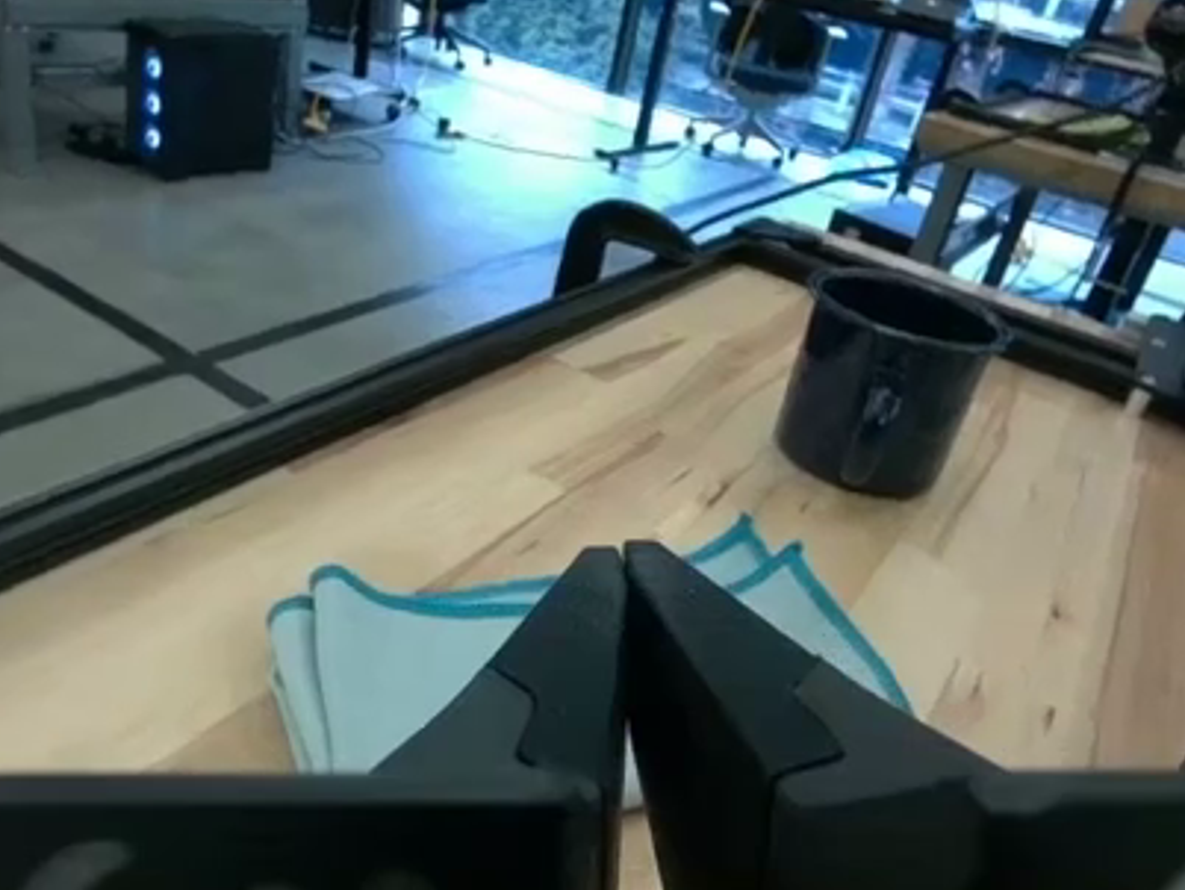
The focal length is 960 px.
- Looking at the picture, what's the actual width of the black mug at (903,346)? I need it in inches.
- 3.3 inches
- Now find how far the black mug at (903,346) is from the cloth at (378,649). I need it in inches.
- 11.4 inches
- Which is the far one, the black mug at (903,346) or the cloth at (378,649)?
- the black mug
